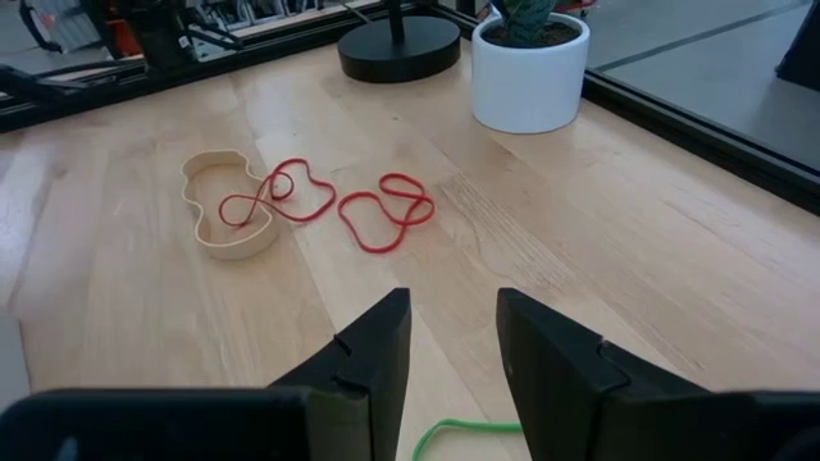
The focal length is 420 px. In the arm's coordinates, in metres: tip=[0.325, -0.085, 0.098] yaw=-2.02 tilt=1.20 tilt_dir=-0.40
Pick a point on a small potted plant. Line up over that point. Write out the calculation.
Small potted plant: at (531, 40)
Spot straight below the gripper: (467, 460)
Gap right in the image ~ 0.085 m
Gap up in the image ~ 0.298 m
Image right, in the arm's axes = (cos(yaw), sin(yaw)) = (cos(-2.02), sin(-2.02)) = (-0.434, -0.901)
Image up, in the arm's axes = (-sin(yaw), cos(yaw)) = (0.901, -0.434)
Move = gap right * image right + gap up * image up = 0.085 * (-0.434, -0.901) + 0.298 * (0.901, -0.434) = (0.232, -0.206) m
Goal = tip + move = (0.325, -0.085) + (0.232, -0.206) = (0.557, -0.291) m
Distance to move = sqrt(0.232**2 + (-0.206)**2) = 0.310 m
Lined up before the move (within 0.02 m)? 0.310 >= 0.02, so no
